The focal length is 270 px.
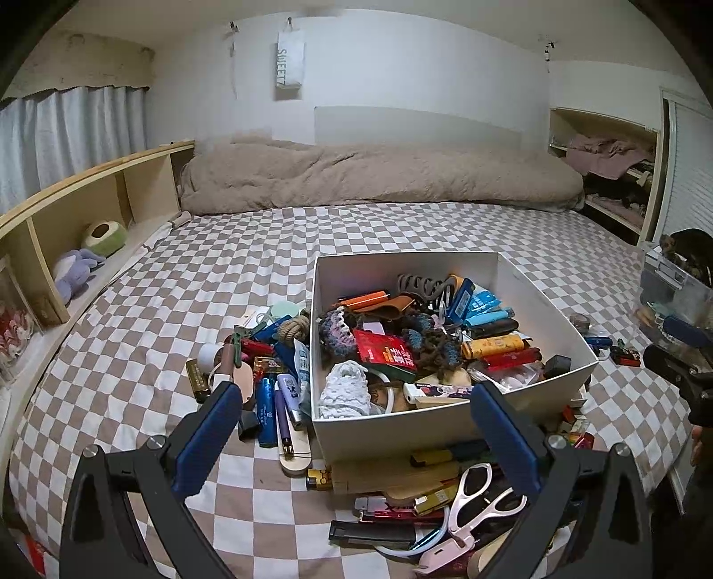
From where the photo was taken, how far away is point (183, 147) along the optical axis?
0.847 metres

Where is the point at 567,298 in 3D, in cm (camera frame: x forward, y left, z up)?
(49.4, -49.6, 1.6)

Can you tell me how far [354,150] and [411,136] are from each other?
0.352 meters

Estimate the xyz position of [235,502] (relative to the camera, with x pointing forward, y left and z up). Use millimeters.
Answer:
(201, 117, -195)

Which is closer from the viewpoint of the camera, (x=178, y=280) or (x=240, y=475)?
(x=240, y=475)

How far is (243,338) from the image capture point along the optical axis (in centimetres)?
37.3

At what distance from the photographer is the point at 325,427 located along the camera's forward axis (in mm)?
189

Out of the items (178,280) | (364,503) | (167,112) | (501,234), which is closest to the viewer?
(364,503)

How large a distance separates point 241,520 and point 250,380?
0.176m

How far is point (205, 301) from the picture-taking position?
1.591 feet

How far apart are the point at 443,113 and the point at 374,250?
1012 millimetres

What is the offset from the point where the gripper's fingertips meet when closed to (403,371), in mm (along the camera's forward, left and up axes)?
(136, -50, -32)

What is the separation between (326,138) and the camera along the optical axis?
1113 millimetres

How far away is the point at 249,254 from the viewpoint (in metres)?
0.650

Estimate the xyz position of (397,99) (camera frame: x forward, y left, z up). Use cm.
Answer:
(102.9, -21.1, 98.9)

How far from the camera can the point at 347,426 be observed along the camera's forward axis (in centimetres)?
19.1

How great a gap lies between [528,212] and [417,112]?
0.712 metres

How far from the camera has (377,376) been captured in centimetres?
27.4

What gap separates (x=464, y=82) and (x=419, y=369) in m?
1.488

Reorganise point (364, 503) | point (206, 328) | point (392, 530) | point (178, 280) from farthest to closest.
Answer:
point (178, 280) → point (206, 328) → point (364, 503) → point (392, 530)

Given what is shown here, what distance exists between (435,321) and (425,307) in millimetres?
39

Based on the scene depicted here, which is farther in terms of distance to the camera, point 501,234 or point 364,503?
point 501,234

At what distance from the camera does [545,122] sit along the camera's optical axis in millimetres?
1085

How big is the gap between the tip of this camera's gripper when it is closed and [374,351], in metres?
0.157

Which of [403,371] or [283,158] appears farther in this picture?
[283,158]

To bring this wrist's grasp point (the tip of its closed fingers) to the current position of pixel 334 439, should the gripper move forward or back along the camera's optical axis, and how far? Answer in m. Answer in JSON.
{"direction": "forward", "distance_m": 0.072}

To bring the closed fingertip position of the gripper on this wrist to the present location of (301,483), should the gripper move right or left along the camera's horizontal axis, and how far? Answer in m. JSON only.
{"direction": "left", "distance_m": 0.053}
